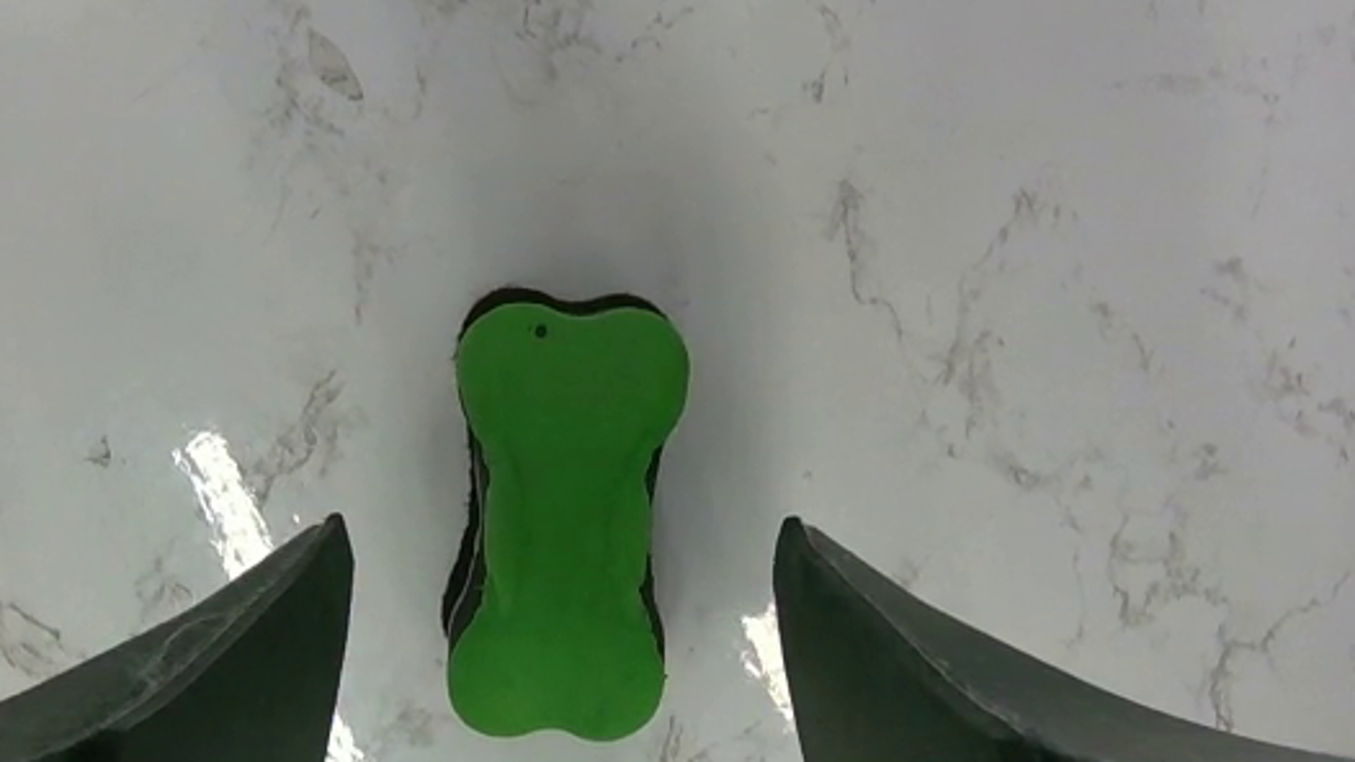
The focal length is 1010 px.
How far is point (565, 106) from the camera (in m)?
0.17
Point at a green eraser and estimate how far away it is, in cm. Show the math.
Location: (573, 387)
Edge pixels: (554, 727), (576, 306)
Apparent size = √((576 − 554)² + (727 − 306)²) = 422 px
True size ≈ 7.1 cm
Depth = focal length × true size ÷ apparent size = 1010 × 7.1 ÷ 422 = 17.0 cm
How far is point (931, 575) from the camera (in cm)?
18.6
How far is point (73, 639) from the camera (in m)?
0.19
